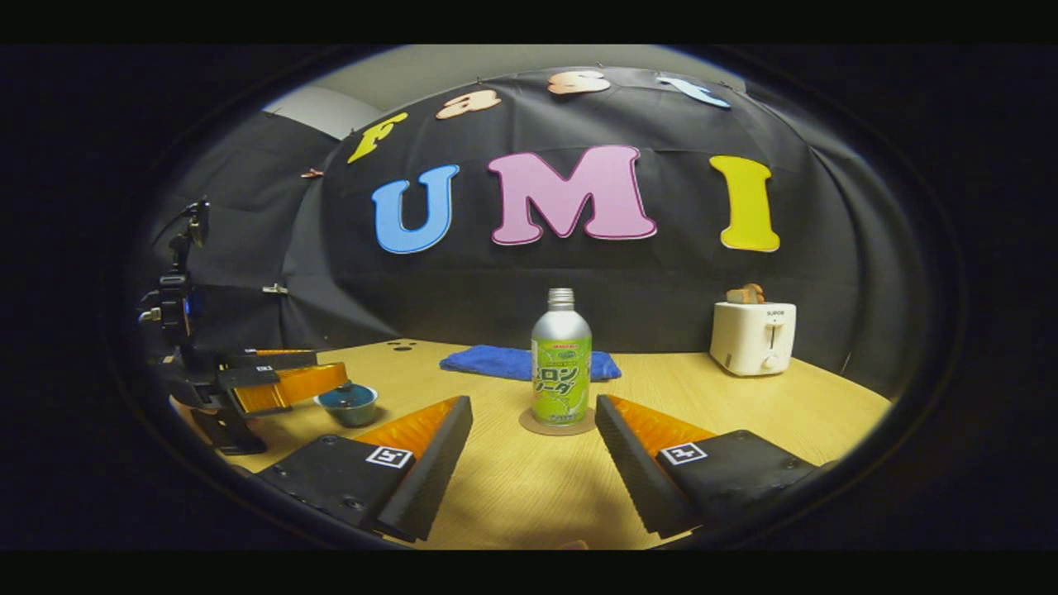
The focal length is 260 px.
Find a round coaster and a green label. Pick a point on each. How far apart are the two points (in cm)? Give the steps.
Round coaster: at (552, 430), depth ~ 27.8 cm
Green label: at (559, 356), depth ~ 27.4 cm
Gap in the image plane ~ 10.7 cm
Depth gap = 27.8 - 27.4 = 0.4 cm
Distance = sqrt(gap in the image plane**2 + depth gap**2) = sqrt(10.7**2 + 0.4**2) = 10.7 cm
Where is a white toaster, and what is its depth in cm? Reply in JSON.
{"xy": [750, 348], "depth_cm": 34.6}
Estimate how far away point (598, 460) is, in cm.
21.3
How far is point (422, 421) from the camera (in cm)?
11.5
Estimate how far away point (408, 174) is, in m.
0.623
